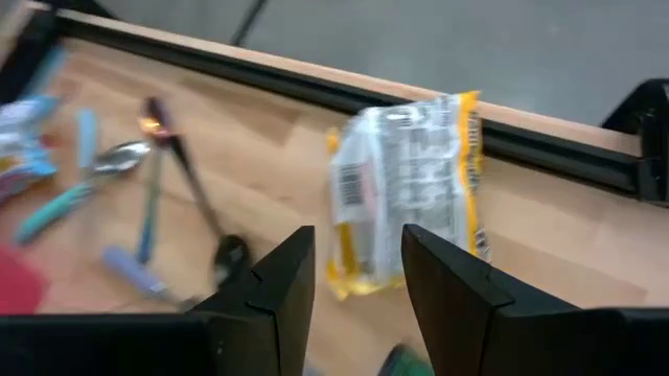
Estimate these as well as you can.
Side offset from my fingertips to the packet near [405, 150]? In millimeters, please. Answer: right by 37 mm
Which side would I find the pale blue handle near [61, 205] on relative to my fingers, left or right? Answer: left
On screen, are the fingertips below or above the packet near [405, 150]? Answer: below
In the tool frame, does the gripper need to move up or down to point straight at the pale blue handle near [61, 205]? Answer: down
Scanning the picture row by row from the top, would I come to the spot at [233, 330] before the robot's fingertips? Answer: no
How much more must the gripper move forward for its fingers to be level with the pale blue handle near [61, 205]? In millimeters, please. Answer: 256 mm
